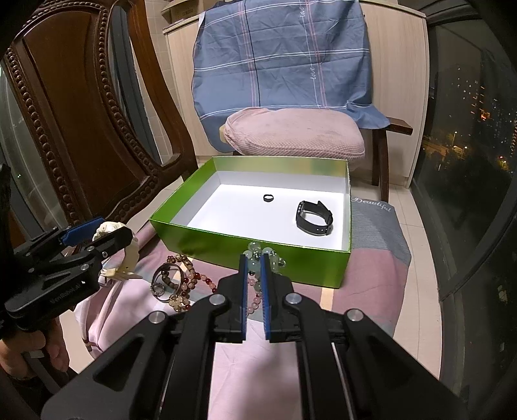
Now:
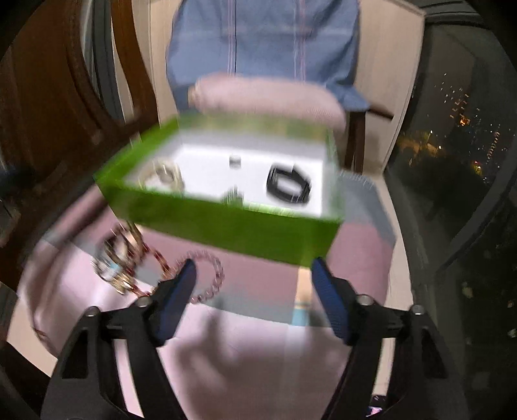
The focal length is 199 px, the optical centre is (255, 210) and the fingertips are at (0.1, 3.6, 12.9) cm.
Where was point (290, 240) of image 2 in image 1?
[315, 267]
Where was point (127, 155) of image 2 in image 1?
[174, 196]
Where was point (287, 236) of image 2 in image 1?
[311, 264]
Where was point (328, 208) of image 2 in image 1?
[346, 238]
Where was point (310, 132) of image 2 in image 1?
[331, 167]
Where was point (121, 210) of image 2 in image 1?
[173, 244]
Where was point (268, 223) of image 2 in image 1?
[296, 255]
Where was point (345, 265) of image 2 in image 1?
[362, 284]
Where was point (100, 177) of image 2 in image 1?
[152, 216]
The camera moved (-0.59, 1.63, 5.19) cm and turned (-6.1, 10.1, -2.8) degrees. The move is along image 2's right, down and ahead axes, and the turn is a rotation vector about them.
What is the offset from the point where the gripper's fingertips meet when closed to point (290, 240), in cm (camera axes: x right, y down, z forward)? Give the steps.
Same point in image 1: (315, 267)
Lens distortion: too large to triangulate
Depth ≈ 16.5 cm
Right of the camera = (x - centre x) × depth / focal length = (290 - 255) × 16.5 / 199 = 2.9 cm
Down from the camera = (y - centre y) × depth / focal length = (240 - 210) × 16.5 / 199 = 2.5 cm
Offset = (right, down, depth) - fingertips = (2.9, 2.5, 16.5) - (0.1, 3.6, 12.9) = (2.8, -1.1, 3.6) cm
Between the fingers? no
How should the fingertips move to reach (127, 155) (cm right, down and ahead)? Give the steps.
Same point in image 1: (174, 196)
Lens distortion: too large to triangulate
Depth ≈ 23.4 cm
Right of the camera ≈ -18.3 cm
Down from the camera ≈ -7.9 cm
Offset = (right, down, depth) - fingertips = (-18.3, -7.9, 23.4) - (0.1, 3.6, 12.9) = (-18.4, -11.5, 10.5) cm
Between the fingers? no
